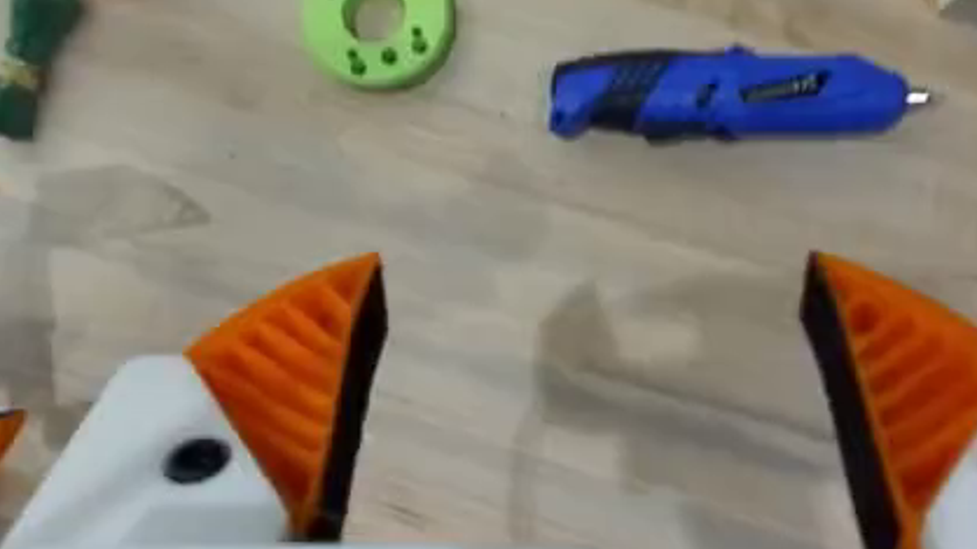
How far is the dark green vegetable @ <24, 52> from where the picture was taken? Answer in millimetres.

506

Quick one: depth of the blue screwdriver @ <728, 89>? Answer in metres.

0.477

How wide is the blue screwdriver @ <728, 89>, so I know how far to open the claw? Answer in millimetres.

51

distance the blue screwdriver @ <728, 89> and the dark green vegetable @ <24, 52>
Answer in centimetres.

41.4

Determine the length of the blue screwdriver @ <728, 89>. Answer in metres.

0.201

